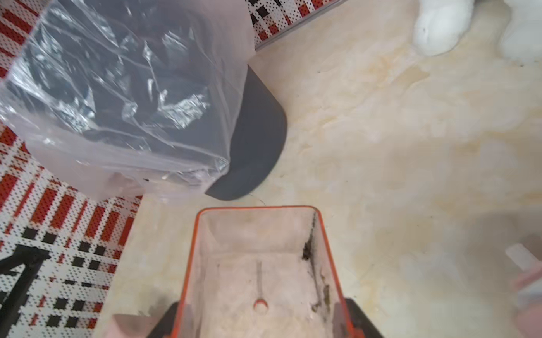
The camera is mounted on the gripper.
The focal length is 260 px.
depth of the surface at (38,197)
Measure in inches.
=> In this image, the depth of the surface at (38,197) is roughly 20.2 inches.
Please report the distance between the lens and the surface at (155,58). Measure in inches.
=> As far as I can tell, the surface at (155,58) is 8.6 inches from the camera.
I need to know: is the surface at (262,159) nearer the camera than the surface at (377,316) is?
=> No.
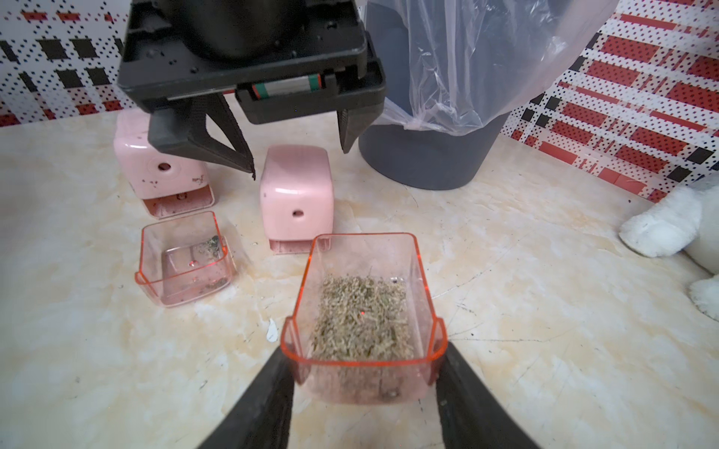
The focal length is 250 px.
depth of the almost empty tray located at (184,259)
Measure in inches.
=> In this image, the depth of the almost empty tray located at (184,259) is roughly 8.6 inches.
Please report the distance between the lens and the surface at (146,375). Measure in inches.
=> As far as I can tell, the surface at (146,375) is 6.2 inches from the camera.
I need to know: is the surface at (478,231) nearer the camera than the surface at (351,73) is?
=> No.
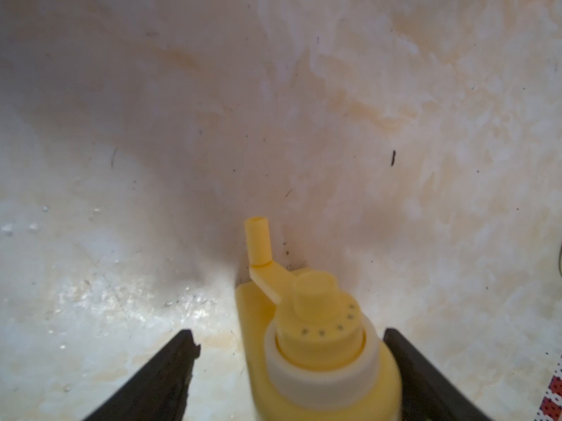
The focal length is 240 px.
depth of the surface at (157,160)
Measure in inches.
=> In this image, the depth of the surface at (157,160) is roughly 4.4 inches.
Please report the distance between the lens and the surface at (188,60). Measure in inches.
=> As far as I can tell, the surface at (188,60) is 4.3 inches from the camera.
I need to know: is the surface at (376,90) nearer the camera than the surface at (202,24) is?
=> No.
